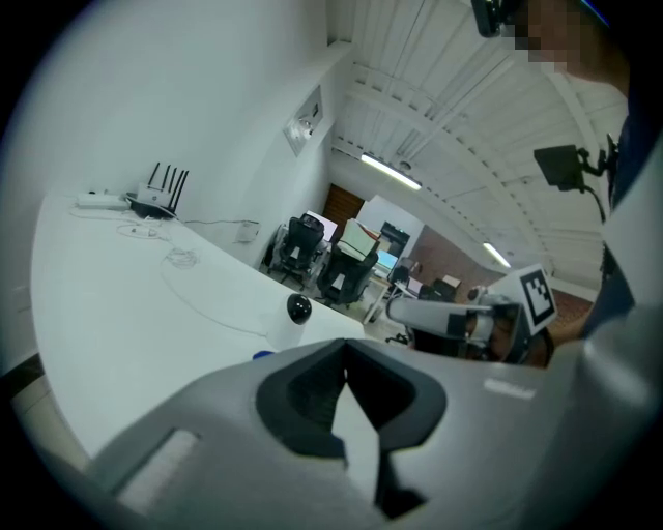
> For the dome near (299, 308) and the surface at (474, 256), which is farther from the camera?
the surface at (474, 256)
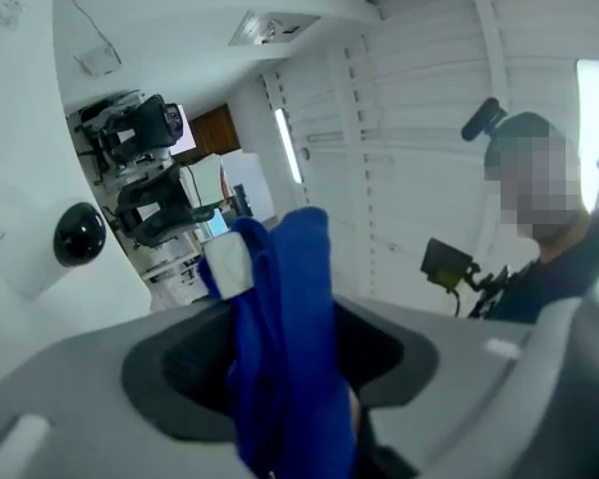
> For the surface at (309, 183) and the surface at (434, 142), which is farther from the camera?
the surface at (309, 183)
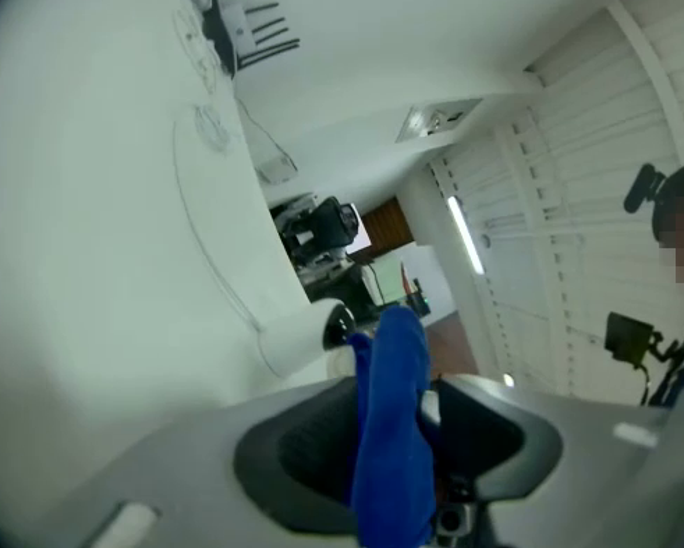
> For the surface at (404, 166) and the surface at (399, 116), which is farther from the camera?
the surface at (404, 166)
